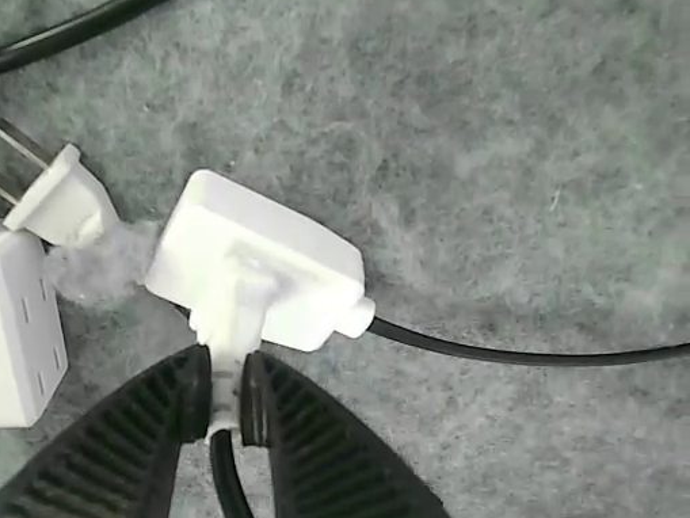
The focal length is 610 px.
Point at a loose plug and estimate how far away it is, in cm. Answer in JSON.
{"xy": [54, 193], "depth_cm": 14.6}
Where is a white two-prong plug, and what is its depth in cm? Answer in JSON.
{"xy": [225, 330], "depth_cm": 13.1}
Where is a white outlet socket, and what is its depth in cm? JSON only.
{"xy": [256, 262], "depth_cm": 12.9}
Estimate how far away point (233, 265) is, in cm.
12.8
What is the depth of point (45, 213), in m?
0.148
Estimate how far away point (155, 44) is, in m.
0.140
